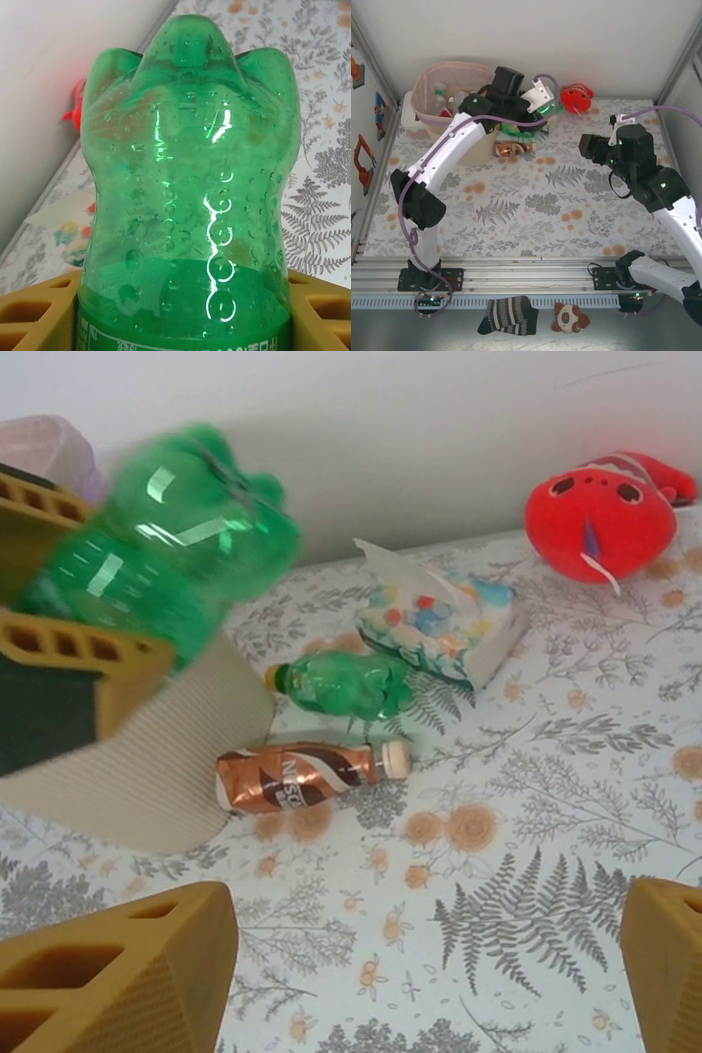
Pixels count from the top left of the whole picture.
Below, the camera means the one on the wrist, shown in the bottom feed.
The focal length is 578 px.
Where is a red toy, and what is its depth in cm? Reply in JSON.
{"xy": [602, 512], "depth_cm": 47.4}
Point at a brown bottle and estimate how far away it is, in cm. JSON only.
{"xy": [307, 775], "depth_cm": 47.6}
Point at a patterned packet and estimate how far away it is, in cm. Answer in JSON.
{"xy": [439, 622], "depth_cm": 50.8}
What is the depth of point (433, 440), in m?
0.59
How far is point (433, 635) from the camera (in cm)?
50.9
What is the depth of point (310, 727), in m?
0.57
